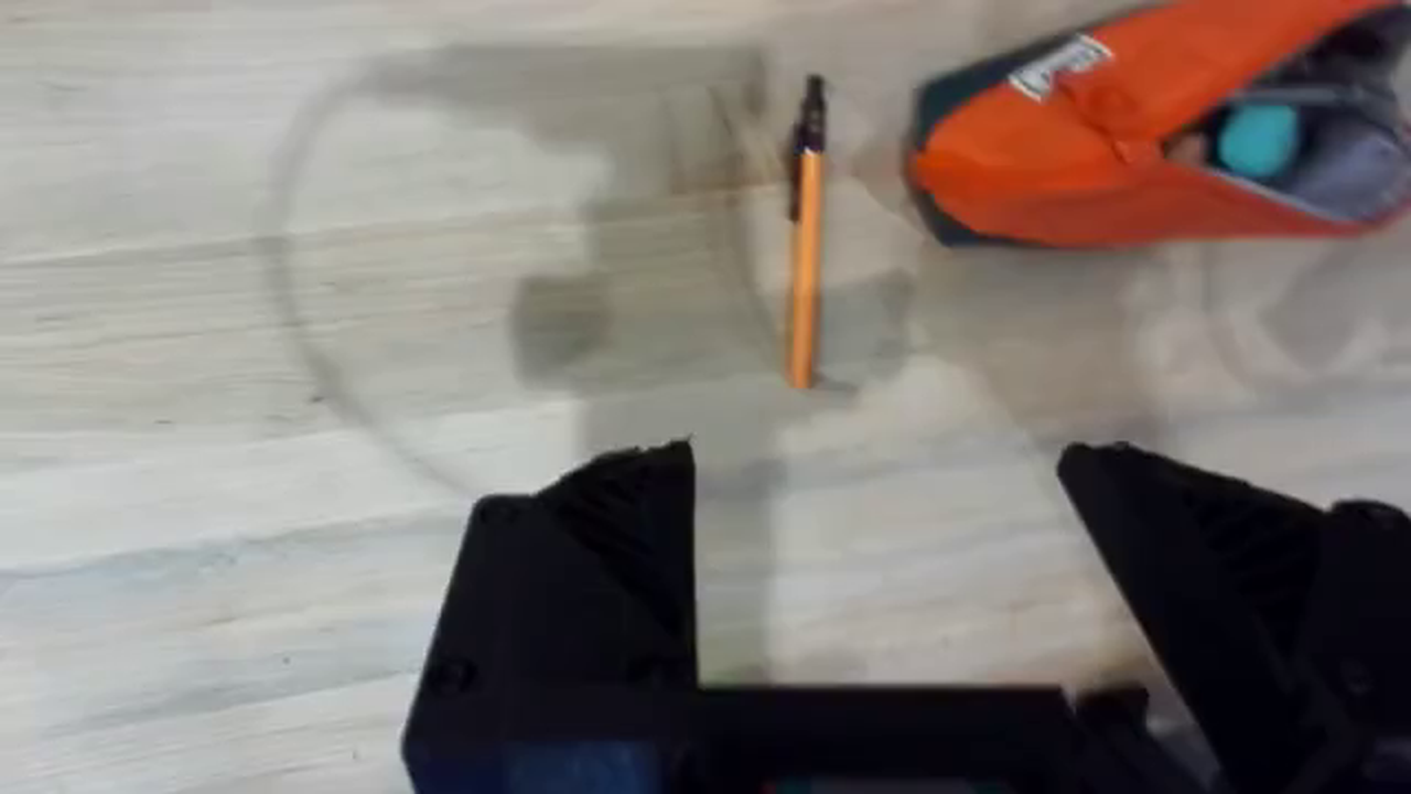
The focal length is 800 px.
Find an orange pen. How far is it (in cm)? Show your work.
Location: (805, 201)
Edges: (799, 387), (811, 76)
Size in the image = sqrt((811 - 799)^2 + (387 - 76)^2) = 311 px
Real size: about 14.6 cm
Distance = focal length * real size / size in the image = 800 * 14.6 / 311 = 37.6 cm
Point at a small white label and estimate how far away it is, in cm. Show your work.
Location: (1085, 51)
Edges: (1021, 91), (1100, 43)
Size in the image = sqrt((1100 - 1021)^2 + (91 - 43)^2) = 92 px
Real size: about 3.9 cm
Distance = focal length * real size / size in the image = 800 * 3.9 / 92 = 33.9 cm
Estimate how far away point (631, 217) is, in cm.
37.5
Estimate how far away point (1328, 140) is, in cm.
38.3
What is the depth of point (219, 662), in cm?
40.4
